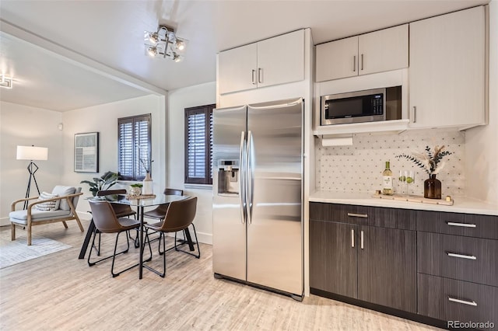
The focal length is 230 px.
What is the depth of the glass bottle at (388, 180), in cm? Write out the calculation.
Edges: (388, 160), (388, 195)
Real size ≈ 33.9 cm
Apparent size = 195 - 160 = 35 px
Distance = focal length × real size / apparent size = 230 × 33.9 / 35 = 222.8 cm
